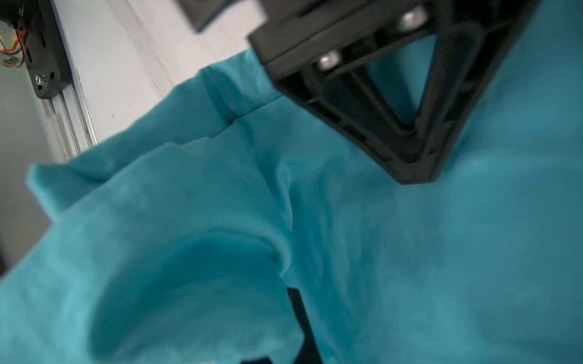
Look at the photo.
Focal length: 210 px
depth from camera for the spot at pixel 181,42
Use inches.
6.4 in

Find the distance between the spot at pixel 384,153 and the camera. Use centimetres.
8.9 cm

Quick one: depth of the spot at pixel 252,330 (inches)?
2.8 in

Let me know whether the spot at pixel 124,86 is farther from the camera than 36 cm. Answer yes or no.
No

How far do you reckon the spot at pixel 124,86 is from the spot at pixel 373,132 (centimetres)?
23.2 cm

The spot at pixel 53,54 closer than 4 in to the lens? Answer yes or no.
No

